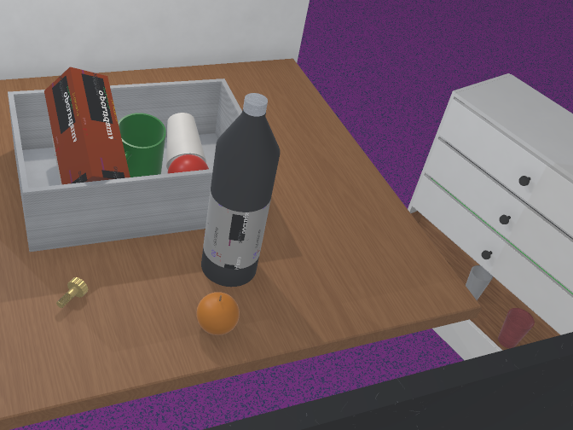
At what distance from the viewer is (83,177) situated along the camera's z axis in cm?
101.0

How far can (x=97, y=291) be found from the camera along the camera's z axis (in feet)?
3.333

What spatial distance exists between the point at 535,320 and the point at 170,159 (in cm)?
136.1

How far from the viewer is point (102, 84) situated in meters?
1.084

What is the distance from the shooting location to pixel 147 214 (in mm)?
1085

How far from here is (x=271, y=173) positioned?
0.942 metres

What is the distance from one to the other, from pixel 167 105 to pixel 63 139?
0.264 meters

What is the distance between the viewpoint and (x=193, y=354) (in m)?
0.963

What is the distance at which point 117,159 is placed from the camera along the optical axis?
3.431 ft

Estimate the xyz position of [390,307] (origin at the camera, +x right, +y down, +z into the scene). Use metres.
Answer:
(0.160, 0.144, 1.093)

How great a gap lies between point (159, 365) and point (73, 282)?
176mm

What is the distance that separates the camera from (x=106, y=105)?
3.519ft

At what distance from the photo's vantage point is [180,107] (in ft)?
4.198

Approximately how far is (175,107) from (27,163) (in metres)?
0.280

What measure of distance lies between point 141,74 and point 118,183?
1.689 ft

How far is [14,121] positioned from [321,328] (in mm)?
579

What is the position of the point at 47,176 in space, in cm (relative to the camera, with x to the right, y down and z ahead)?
(-41.0, -6.7, 117.8)

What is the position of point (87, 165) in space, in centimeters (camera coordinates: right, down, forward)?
(-29.0, -7.3, 100.5)
